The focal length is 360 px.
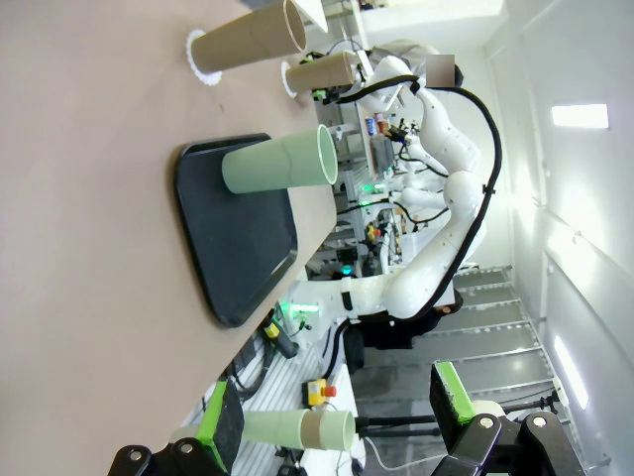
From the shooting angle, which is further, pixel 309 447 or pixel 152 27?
pixel 309 447

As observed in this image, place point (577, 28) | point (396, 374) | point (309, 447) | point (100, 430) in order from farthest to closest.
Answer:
1. point (396, 374)
2. point (577, 28)
3. point (309, 447)
4. point (100, 430)

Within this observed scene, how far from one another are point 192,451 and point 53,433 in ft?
0.792

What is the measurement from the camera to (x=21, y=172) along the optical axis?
0.219 meters

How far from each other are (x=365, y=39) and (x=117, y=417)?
3798mm

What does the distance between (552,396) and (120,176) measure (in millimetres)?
840

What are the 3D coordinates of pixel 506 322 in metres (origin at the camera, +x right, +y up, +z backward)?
(2.384, -0.977, -4.032)

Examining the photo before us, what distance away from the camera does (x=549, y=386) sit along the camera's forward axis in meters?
2.953

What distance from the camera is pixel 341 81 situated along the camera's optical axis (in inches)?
32.84

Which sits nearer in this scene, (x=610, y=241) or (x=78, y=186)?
(x=78, y=186)

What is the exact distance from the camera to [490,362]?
3551 mm

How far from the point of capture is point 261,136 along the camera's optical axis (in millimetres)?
639

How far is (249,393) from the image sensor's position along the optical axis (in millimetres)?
762

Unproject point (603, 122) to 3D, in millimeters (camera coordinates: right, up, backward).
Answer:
(2239, 953, -2050)

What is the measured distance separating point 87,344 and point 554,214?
4017 mm

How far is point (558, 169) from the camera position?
2999 mm

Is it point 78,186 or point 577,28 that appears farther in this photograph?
point 577,28

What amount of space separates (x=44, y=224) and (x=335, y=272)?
2.774 meters

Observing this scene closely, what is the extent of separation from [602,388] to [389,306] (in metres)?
2.881

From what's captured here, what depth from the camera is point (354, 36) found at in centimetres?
334.5

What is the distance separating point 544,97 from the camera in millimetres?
2950

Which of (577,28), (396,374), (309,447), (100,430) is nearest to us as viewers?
(100,430)

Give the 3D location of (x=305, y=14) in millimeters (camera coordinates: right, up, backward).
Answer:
(-43, 890, -1199)
